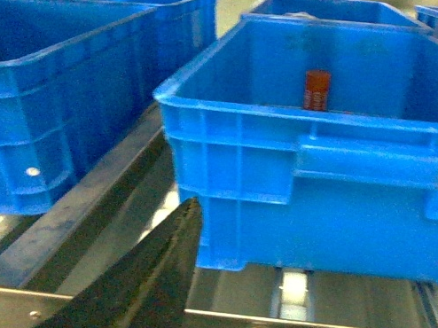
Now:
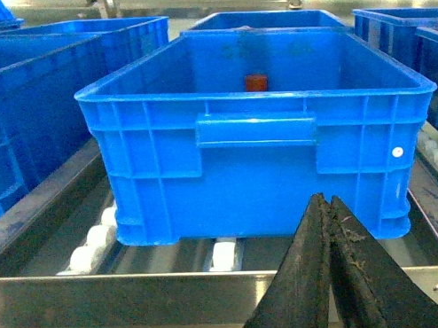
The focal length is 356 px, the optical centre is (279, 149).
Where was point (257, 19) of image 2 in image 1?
[312, 5]
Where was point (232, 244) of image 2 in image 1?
[303, 277]
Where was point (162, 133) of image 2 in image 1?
[251, 150]
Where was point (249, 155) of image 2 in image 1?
[351, 189]
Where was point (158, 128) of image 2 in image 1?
[249, 146]
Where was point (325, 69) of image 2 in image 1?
[393, 73]
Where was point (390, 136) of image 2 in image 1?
out of view
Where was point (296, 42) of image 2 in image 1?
[366, 41]
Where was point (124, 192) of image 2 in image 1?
hidden
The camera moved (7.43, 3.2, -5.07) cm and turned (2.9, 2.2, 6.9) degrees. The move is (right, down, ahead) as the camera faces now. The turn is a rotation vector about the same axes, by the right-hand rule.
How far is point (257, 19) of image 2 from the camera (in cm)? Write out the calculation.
Same point in image 1: (312, 5)
Lens distortion: small
With the camera's turn undone = (312, 5) rotated by (-2.9, -2.2, -6.9) degrees = (282, 24)
Shift in x = 282 − 257 = 25 px
Pixels from centre = 282 − 279 = 3 px
Depth = (focal length × move right − pixels from centre × move ahead) / shift = (356 × 7.43 − 3 × (-5.07)) / 25 = (2645.08 − (-15.21)) / 25 = 2660.29 / 25 = 106.4 cm
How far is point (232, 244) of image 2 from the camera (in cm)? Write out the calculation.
Same point in image 1: (303, 277)
Lens distortion: small
With the camera's turn undone = (303, 277) rotated by (-2.9, -2.2, -6.9) degrees = (306, 294)
Shift in x = 306 − 232 = 74 px
Pixels from centre = 306 − 279 = 27 px
Depth = (focal length × move right − pixels from centre × move ahead) / shift = (356 × 7.43 − 27 × (-5.07)) / 74 = (2645.08 − (-136.89)) / 74 = 2781.97 / 74 = 37.6 cm
